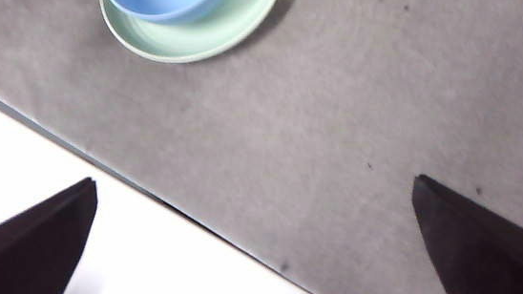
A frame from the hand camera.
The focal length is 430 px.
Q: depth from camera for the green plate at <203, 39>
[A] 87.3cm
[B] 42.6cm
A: [B]
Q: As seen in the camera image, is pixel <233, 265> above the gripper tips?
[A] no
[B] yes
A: [A]
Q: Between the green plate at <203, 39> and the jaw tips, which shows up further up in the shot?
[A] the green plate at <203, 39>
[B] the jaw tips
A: [A]
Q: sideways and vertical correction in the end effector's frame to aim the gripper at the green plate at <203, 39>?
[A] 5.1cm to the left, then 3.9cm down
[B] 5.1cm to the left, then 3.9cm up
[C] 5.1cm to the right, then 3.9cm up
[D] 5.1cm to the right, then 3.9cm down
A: [A]
